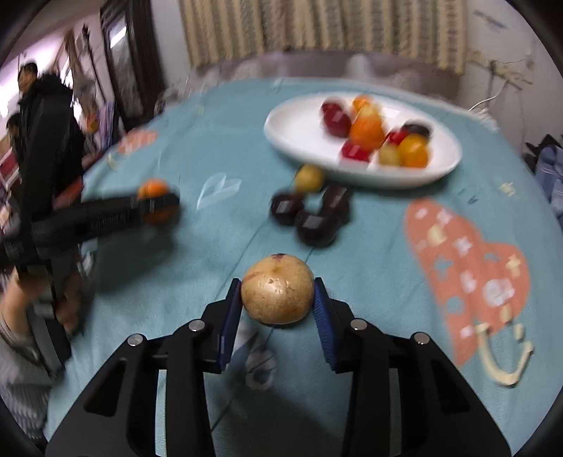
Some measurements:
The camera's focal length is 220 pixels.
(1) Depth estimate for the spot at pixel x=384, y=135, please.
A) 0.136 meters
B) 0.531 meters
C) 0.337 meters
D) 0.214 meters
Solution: D)
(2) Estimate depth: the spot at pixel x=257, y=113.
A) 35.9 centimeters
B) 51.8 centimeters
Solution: A)
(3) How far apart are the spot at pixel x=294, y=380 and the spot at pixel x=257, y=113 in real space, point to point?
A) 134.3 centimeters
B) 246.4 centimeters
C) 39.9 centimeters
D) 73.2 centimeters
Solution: C)
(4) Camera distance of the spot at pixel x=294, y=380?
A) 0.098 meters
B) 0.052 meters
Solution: A)
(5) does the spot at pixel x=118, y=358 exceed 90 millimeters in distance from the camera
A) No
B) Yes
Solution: A)
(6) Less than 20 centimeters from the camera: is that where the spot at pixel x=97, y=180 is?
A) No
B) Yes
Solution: A)
